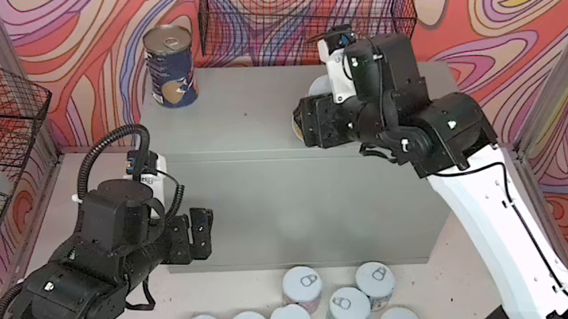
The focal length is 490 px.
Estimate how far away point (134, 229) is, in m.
0.51
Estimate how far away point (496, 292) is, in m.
0.99
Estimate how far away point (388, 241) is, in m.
1.06
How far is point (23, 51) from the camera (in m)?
1.05
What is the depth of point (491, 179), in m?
0.49
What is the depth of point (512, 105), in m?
1.20
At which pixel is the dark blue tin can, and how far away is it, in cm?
(168, 48), 73.4 cm
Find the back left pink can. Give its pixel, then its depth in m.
(302, 285), 0.929 m
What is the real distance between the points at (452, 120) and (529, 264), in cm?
16.0
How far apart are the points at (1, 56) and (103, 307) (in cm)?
80.1
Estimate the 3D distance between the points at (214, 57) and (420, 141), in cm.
71.3
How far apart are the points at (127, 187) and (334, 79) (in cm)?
29.3
